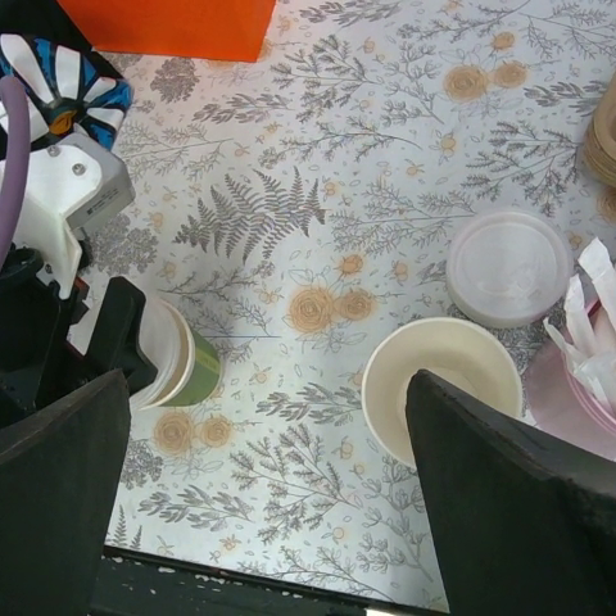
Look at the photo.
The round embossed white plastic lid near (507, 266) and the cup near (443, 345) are 151 millimeters apart.
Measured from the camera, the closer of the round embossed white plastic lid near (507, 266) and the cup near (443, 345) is the cup.
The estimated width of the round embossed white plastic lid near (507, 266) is 92 millimeters.
